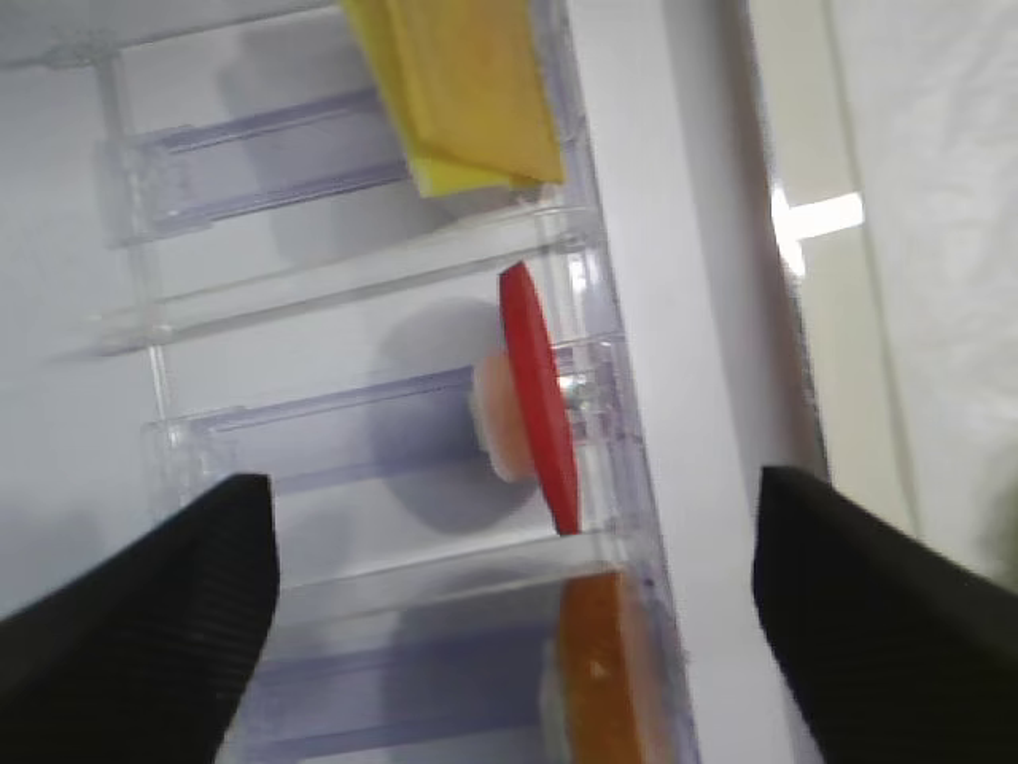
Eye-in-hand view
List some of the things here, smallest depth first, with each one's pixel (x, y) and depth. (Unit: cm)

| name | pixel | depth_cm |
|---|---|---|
| red disc | [535, 371] | 20.6 |
| yellow block | [460, 81] | 21.6 |
| clear plastic organizer | [244, 268] | 29.8 |

